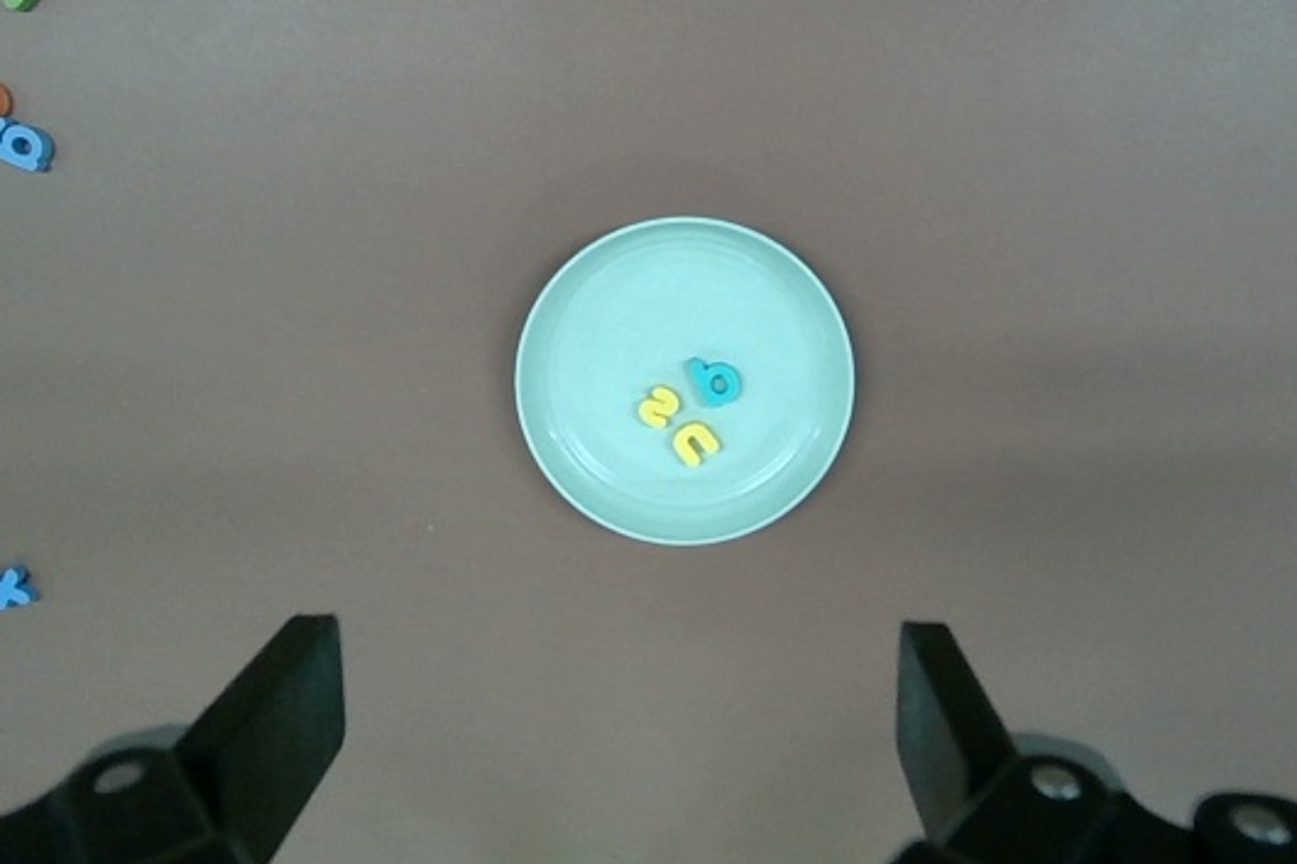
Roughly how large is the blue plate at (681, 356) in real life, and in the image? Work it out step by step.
True span ≈ 19.8 cm
Opposite edges: (517, 381), (852, 381)
Span in pixels = 852 − 517 = 335 px
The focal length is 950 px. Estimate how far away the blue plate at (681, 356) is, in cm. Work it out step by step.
Depth = focal length × true span ÷ span in pixels = 950 × 19.8 ÷ 335 = 56.1 cm
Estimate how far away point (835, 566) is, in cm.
60.0
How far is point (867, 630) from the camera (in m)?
0.61
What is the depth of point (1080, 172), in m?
0.56
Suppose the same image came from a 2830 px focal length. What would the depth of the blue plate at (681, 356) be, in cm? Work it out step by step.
Depth = focal length × true span ÷ span in pixels = 2830 × 19.8 ÷ 335 = 167.3 cm
